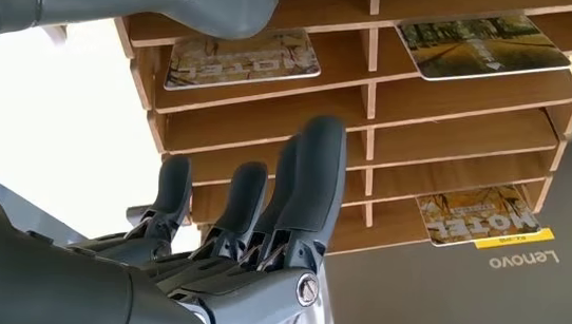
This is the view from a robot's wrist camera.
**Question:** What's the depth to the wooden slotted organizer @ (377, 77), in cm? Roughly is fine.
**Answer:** 19 cm

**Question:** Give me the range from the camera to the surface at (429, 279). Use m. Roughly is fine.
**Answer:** 0.39 m

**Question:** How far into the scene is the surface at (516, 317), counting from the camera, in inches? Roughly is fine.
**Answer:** 14 in

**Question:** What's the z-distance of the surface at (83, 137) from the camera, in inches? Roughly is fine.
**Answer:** 14 in

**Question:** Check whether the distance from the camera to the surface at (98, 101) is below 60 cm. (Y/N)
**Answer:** Y

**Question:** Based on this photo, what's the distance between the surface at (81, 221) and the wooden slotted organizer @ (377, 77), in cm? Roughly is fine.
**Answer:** 43 cm

